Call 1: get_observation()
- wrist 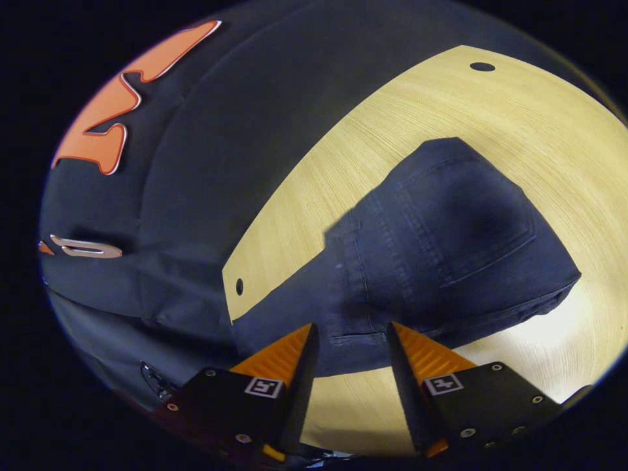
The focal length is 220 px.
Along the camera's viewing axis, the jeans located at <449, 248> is 6.5 inches out.
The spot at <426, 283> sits 7.0 inches from the camera.
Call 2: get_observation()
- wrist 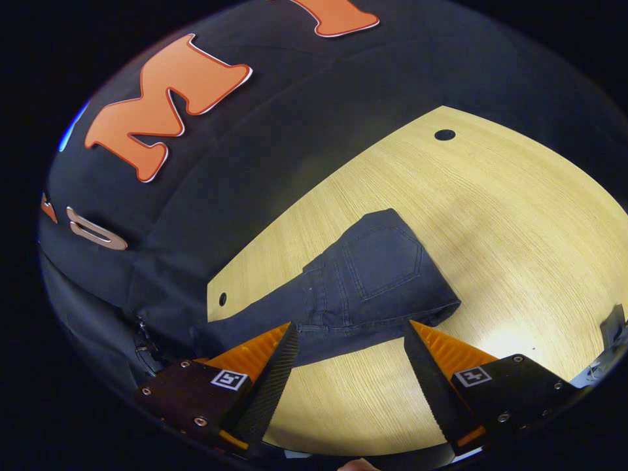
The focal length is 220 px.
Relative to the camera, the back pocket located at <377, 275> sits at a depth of 11.8 inches.
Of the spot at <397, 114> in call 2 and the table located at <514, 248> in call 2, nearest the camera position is the table located at <514, 248> in call 2.
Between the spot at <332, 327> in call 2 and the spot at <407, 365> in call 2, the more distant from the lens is the spot at <332, 327> in call 2.
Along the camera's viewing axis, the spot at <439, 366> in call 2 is 2.8 inches out.
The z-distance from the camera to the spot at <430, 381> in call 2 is 2.7 inches.
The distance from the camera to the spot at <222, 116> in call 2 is 12.5 inches.
